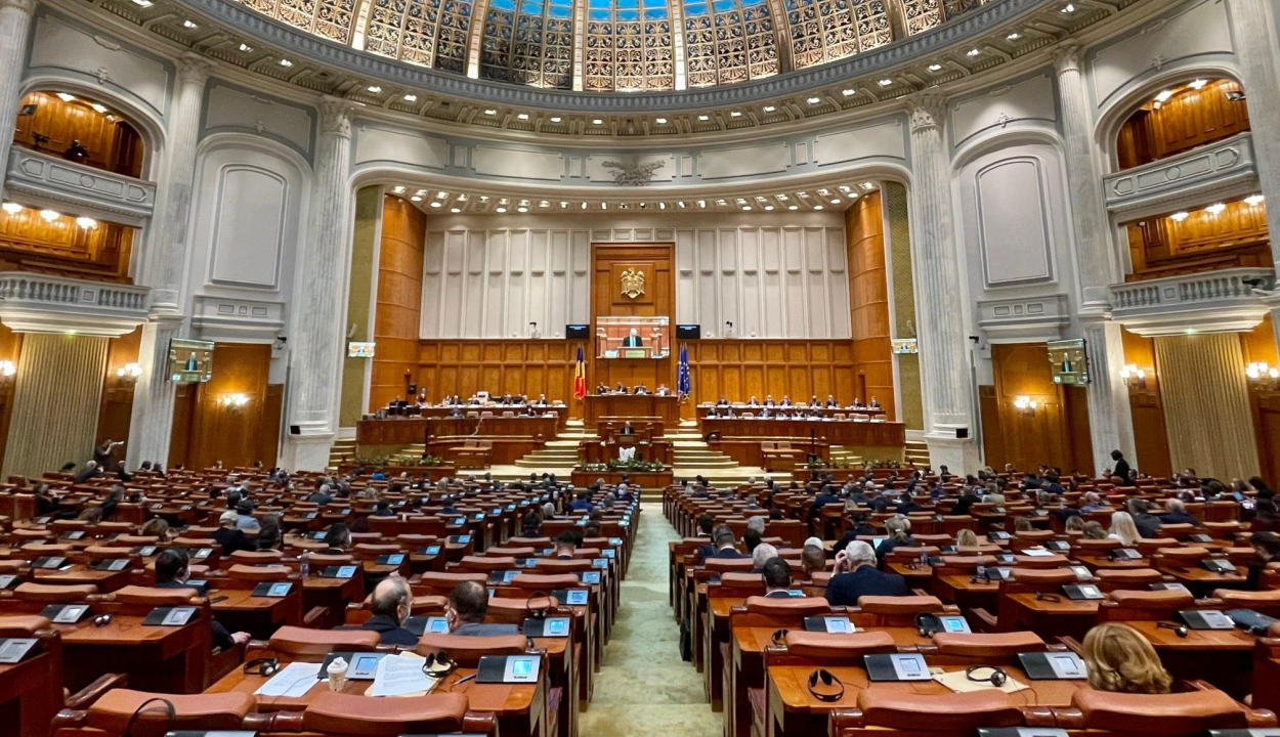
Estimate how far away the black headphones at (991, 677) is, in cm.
200.5
